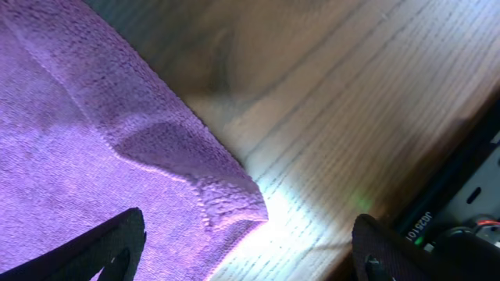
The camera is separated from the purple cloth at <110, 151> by 16.2 cm.
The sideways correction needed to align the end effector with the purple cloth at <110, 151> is 8.9 cm to the left.
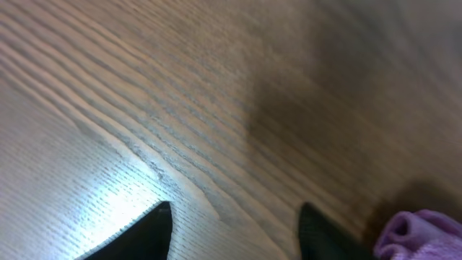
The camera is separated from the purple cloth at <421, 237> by 16.9 cm.
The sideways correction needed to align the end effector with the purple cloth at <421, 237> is 13.8 cm to the right.
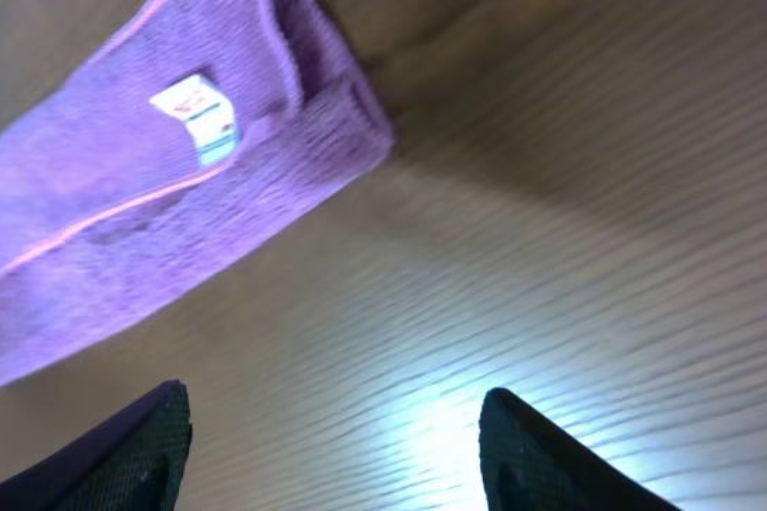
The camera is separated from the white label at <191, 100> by 18.1 cm.
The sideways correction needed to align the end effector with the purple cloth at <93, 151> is 10.8 cm to the left.
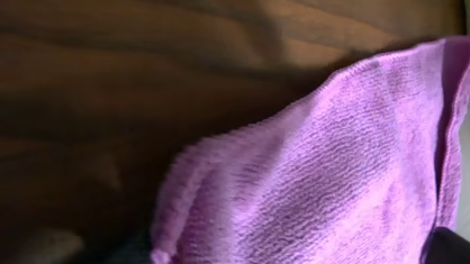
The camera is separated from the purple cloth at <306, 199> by 13.2 cm.
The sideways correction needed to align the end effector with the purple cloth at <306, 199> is 0.8 cm to the right.
